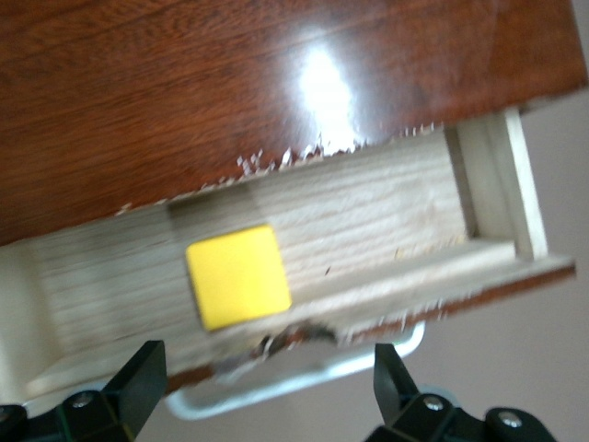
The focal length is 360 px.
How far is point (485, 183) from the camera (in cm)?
24.8
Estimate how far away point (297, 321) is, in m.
0.215
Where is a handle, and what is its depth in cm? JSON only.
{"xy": [305, 383], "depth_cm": 23.0}
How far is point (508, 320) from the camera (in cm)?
39.0
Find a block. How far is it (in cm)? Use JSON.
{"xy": [239, 276], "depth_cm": 20.2}
